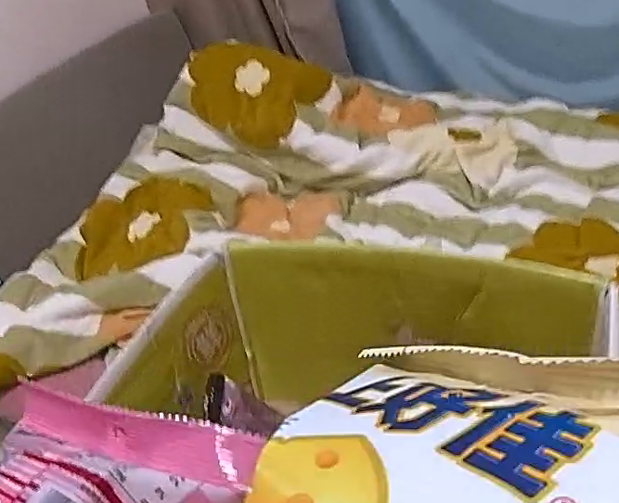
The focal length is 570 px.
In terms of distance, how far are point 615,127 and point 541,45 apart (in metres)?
0.48

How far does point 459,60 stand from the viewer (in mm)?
1478

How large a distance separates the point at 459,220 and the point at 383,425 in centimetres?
83.4

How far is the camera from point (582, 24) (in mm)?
1260

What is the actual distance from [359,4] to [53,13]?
80.9cm

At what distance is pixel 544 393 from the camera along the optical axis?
0.309ft

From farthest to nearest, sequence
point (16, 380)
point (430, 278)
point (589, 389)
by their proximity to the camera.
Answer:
1. point (16, 380)
2. point (430, 278)
3. point (589, 389)

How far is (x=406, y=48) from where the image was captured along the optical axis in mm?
1522

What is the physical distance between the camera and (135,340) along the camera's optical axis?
12.83 inches

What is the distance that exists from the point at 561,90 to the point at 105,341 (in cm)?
125.5

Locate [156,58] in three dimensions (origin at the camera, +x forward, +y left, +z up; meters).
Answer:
(1.482, 0.427, 0.549)

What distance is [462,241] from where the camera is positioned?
0.84 metres

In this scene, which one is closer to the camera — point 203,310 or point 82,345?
point 203,310

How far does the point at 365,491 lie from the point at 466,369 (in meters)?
0.04

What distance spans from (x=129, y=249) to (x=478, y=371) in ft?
3.21

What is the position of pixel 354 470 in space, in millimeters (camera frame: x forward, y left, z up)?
(84, -7, -34)

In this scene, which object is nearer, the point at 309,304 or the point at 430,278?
the point at 430,278

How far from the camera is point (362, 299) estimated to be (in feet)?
1.16

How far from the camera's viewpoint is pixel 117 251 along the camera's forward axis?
1.03m

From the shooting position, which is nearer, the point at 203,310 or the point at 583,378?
the point at 583,378

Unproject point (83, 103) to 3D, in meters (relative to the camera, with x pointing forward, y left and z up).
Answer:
(1.294, 0.550, 0.388)

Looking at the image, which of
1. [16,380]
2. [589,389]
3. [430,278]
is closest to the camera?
[589,389]

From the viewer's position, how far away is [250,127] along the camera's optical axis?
1.14m
